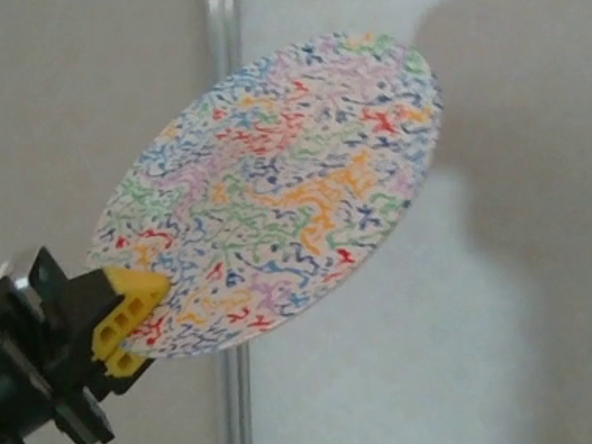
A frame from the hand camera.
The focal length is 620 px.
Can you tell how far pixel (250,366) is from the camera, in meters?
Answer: I'd estimate 0.930m.
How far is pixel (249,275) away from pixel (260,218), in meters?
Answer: I'd say 0.041m.
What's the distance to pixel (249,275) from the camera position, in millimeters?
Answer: Estimated at 327mm.
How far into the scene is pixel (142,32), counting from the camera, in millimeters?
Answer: It's 754mm away.
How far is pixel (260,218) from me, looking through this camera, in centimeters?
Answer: 35.4cm or so.
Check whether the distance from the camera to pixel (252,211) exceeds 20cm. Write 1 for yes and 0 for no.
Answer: 1
